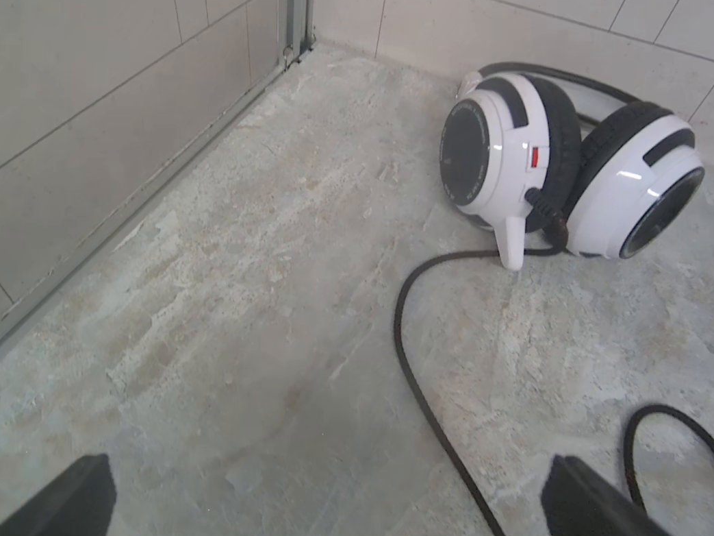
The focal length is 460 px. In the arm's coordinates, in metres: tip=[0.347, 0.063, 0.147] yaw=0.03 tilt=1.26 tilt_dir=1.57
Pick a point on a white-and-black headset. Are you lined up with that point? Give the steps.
White-and-black headset: at (566, 162)
Spot straight below the gripper: below the picture
Offset right in the picture ≈ 0.148 m
Offset up in the picture ≈ 0.177 m
Picture right, in the arm's axes = (cos(yaw), sin(yaw)) = (cos(0.03), sin(0.03)) = (1.000, 0.030)
Picture up, in the arm's axes = (-sin(yaw), cos(yaw)) = (-0.030, 1.000)
Move = offset right · picture right + offset up · picture up = 0.148 · (1.000, 0.030) + 0.177 · (-0.030, 1.000) = (0.143, 0.181) m
Target = tip + move = (0.347, 0.063) + (0.143, 0.181) = (0.490, 0.244) m
Length of the move = √(0.143² + 0.181²) = 0.231 m
Lined up (within 0.02 m)? 0.231 ≥ 0.02, so no
